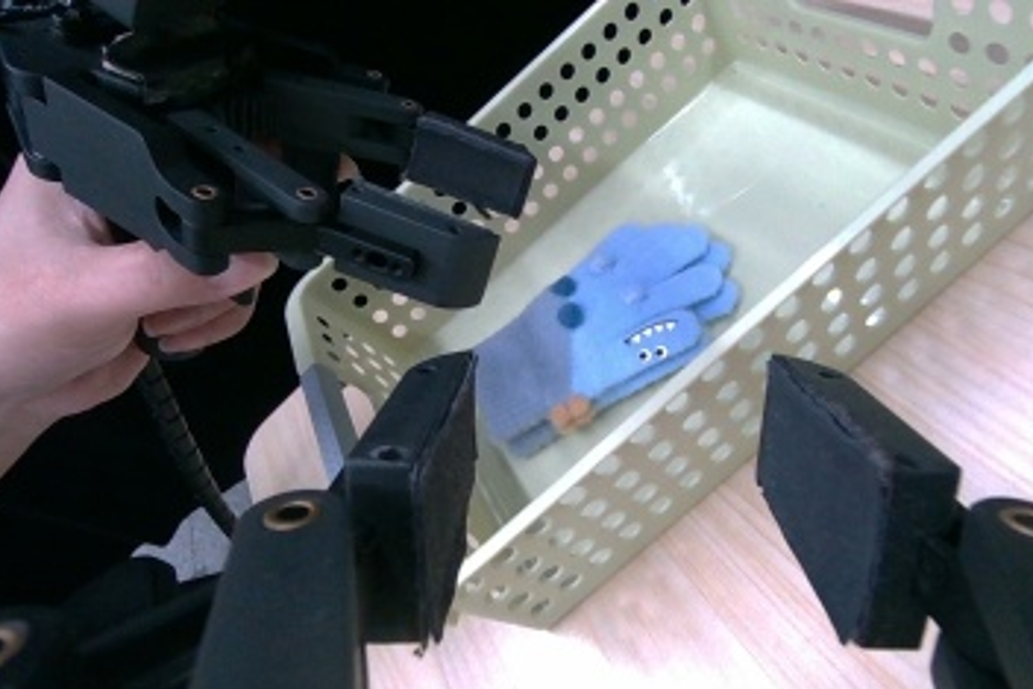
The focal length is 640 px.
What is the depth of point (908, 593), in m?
0.072
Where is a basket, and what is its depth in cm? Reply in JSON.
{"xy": [823, 130], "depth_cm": 31.6}
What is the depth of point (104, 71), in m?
0.158
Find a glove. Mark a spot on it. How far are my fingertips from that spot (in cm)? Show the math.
Where the fingertips would meet: pixel (607, 388), depth ~ 11.2 cm
Glove: pixel (606, 332), depth ~ 29.3 cm
Ahead = object depth - fingertip depth = 29.3 - 11.2 = 18.1 cm
Right of the fingertips ~ 1.4 cm
Down from the fingertips ~ -1.5 cm
Distance = sqrt(ahead**2 + right**2 + down**2) = sqrt(18.1**2 + 1.4**2 + (-1.5)**2) = 18.2 cm
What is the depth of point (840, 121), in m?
0.313
